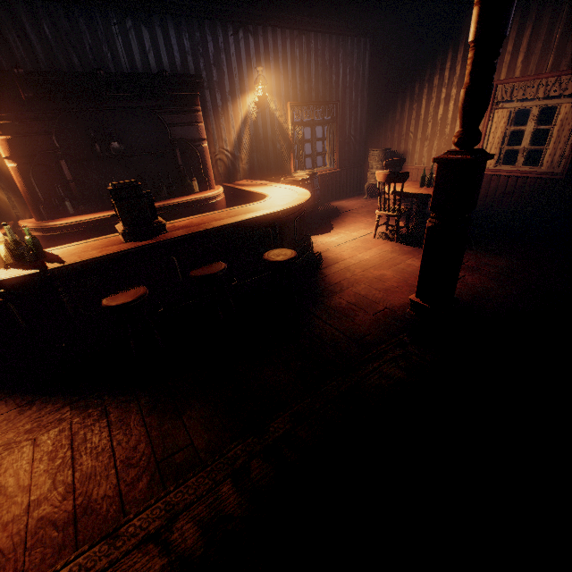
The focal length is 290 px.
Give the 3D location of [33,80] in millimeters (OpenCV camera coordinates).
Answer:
(-3395, -2758, 3846)

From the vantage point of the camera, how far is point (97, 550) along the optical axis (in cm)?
157

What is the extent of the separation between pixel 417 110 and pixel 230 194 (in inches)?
194

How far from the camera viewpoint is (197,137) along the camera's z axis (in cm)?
533

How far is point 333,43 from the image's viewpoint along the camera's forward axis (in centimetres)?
666

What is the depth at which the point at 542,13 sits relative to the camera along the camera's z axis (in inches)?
187

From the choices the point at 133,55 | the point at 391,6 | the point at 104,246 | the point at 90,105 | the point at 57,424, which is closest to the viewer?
the point at 57,424

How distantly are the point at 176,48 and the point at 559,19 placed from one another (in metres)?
6.34

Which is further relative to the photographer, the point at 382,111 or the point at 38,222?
the point at 382,111

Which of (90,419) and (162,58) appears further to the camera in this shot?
(162,58)

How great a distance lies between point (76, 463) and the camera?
204 centimetres

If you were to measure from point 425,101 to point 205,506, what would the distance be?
833cm

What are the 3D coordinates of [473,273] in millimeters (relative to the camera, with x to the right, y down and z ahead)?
(2614, -168, 3992)

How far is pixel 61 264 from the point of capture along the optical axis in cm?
275

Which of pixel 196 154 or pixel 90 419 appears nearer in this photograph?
pixel 90 419

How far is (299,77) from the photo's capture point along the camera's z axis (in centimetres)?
648

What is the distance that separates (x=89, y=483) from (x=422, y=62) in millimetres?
8923

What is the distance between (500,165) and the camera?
5887 millimetres

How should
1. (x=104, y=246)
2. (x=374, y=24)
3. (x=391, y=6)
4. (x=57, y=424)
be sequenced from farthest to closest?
(x=374, y=24), (x=391, y=6), (x=104, y=246), (x=57, y=424)

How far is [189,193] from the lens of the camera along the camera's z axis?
217 inches

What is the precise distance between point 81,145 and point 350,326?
202 inches

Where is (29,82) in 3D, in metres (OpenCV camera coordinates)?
(-3.44, -2.73, 3.84)

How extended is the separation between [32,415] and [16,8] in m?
5.25
